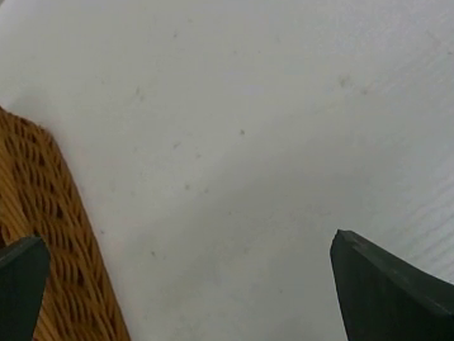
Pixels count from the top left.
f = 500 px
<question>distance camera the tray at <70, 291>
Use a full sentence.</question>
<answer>The distance between the lens and the tray at <70, 291> is 0.270 metres.</answer>
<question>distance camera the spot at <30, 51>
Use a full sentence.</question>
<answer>The distance between the lens and the spot at <30, 51> is 0.437 metres.</answer>
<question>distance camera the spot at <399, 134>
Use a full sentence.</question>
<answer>The distance between the lens and the spot at <399, 134> is 0.225 metres.</answer>
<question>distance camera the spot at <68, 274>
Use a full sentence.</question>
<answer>The distance between the lens and the spot at <68, 274> is 0.276 metres.</answer>
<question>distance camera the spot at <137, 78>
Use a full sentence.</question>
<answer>The distance between the lens and the spot at <137, 78> is 0.340 metres.</answer>
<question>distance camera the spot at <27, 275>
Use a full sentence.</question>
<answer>The distance between the lens and the spot at <27, 275> is 0.130 metres.</answer>
